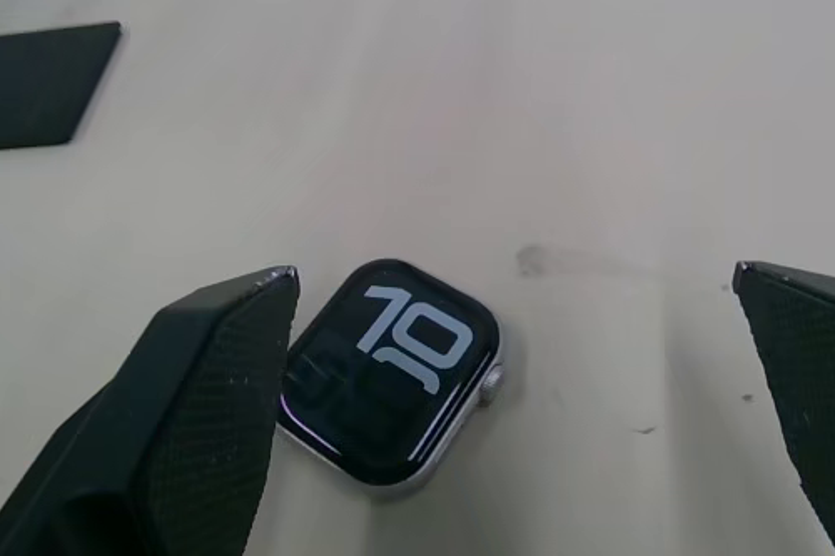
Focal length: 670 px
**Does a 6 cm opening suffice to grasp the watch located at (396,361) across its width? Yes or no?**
yes

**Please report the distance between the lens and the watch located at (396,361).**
around 12.0 cm

